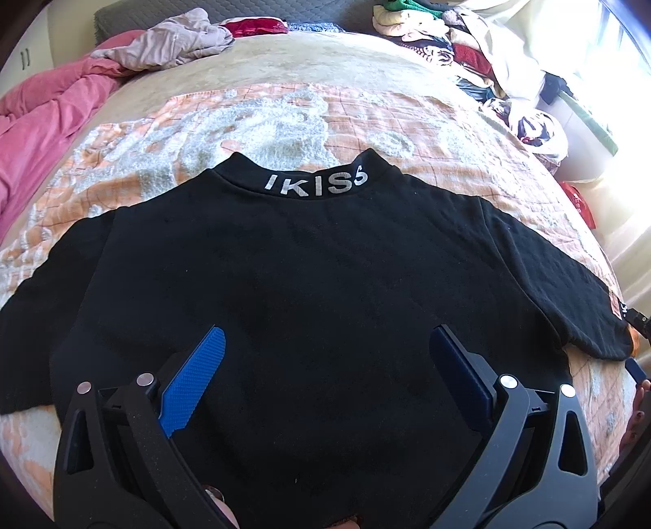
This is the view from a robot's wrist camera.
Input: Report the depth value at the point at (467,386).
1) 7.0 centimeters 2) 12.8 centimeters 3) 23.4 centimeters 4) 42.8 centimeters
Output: 1)
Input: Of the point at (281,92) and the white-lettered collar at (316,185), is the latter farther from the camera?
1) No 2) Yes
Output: 1)
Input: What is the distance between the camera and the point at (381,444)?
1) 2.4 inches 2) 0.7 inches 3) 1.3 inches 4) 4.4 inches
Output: 4)
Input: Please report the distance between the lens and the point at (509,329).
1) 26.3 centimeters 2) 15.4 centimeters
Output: 2)
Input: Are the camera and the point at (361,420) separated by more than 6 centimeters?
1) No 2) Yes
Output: 2)
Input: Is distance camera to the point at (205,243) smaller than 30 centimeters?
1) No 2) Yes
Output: 2)
